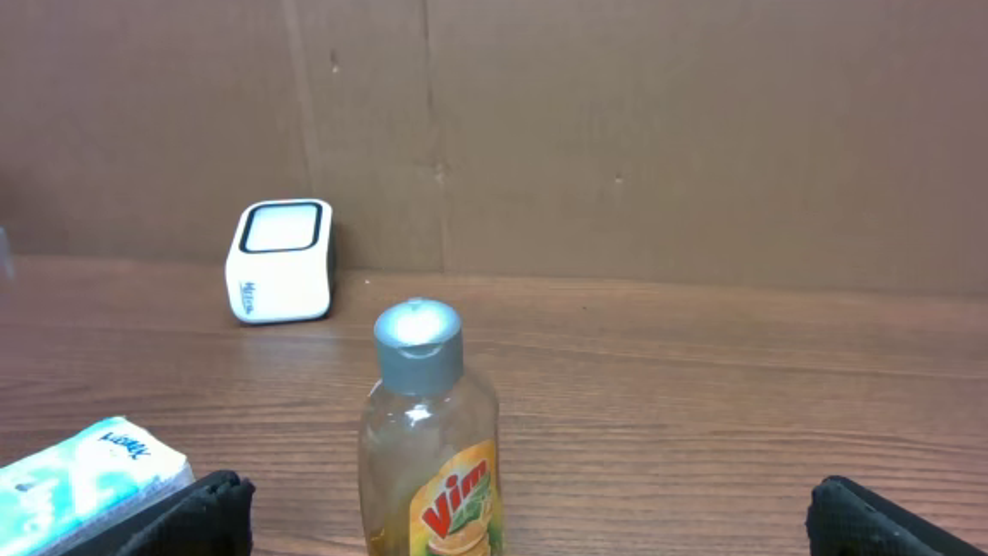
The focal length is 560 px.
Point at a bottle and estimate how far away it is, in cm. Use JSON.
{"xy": [429, 464], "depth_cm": 20.6}
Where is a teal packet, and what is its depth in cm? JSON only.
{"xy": [105, 474], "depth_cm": 20.0}
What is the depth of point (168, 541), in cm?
7.1
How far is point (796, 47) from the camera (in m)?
0.506
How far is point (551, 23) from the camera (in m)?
0.522
